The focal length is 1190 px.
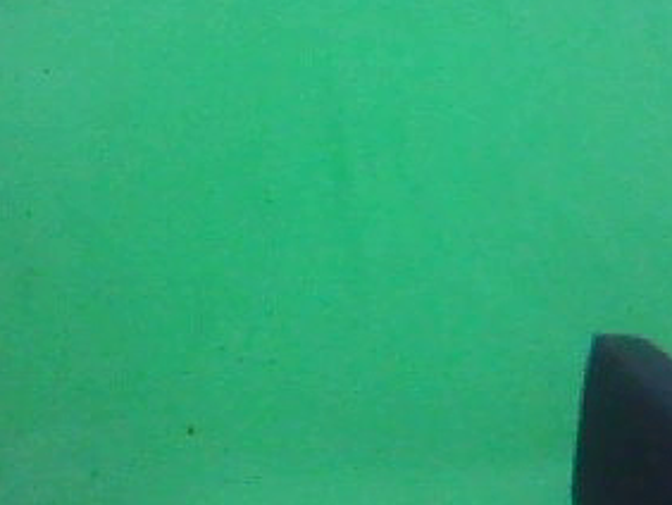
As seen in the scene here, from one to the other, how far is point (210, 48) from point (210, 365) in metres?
0.154

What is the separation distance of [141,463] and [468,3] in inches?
9.98

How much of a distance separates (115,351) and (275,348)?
0.055 metres

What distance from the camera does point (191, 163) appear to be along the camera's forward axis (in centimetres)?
46.1

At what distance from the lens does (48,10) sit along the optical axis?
50.9 cm

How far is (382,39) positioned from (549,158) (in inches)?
3.56

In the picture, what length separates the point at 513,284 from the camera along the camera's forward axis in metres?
0.435

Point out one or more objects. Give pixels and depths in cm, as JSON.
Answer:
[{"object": "green cloth", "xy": [406, 48], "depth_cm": 50.5}]

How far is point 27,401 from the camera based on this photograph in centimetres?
39.9

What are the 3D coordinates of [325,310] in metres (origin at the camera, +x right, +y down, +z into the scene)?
(-0.004, 0.020, 0.425)

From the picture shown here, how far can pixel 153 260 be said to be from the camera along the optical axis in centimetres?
43.4

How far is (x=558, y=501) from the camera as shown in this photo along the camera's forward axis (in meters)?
0.388

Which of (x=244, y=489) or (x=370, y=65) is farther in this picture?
(x=370, y=65)

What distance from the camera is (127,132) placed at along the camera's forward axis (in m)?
0.470

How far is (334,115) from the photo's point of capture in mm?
480

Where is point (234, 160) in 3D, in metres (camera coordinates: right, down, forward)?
(-0.039, -0.036, 0.463)

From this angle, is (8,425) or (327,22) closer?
(8,425)
